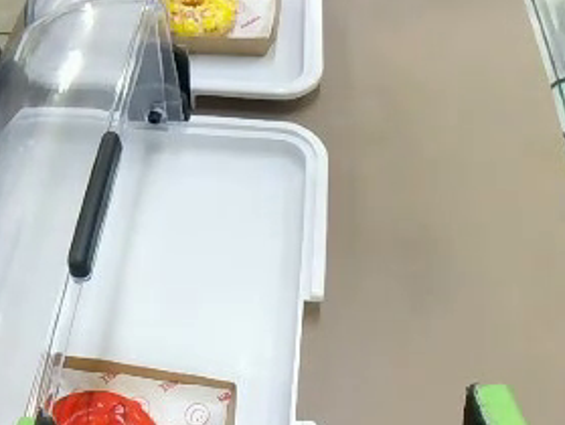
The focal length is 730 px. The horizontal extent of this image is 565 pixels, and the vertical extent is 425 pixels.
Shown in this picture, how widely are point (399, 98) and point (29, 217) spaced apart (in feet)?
1.404

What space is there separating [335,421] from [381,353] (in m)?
0.069

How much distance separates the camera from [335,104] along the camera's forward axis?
2.347 ft

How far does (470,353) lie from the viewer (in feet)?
1.851

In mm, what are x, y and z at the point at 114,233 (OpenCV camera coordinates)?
(-139, 18, 597)

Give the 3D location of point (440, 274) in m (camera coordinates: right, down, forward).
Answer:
(0.133, 0.052, 0.607)

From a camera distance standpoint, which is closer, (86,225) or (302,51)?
(86,225)

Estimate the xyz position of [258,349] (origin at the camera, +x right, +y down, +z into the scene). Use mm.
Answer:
(-17, 103, 546)

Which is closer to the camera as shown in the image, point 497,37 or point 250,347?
point 250,347

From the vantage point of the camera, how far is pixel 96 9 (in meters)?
0.522

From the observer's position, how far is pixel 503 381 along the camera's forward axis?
0.551 meters

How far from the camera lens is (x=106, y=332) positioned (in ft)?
1.793

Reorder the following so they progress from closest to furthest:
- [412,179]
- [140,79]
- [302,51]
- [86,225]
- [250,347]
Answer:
[86,225], [250,347], [140,79], [412,179], [302,51]

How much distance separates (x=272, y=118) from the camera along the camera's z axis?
69.8 centimetres

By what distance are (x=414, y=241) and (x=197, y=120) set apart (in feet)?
0.725

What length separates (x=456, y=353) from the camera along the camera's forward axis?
0.565m

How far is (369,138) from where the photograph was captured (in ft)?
2.269

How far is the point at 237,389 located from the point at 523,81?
0.457m

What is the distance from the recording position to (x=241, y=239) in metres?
0.605

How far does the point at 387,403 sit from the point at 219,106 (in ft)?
1.072

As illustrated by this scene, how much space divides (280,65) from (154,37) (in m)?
0.176

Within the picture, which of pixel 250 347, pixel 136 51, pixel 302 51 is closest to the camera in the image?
pixel 136 51
